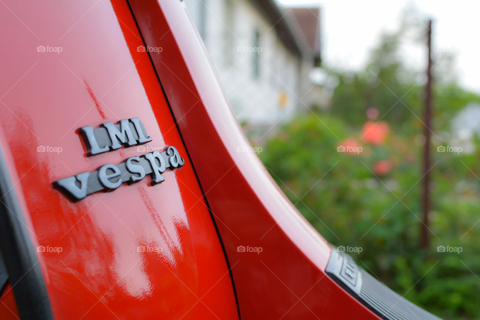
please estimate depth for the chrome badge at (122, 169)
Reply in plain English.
Seen from the camera, the chrome badge at (122, 169) lies at a depth of 39.8 centimetres.
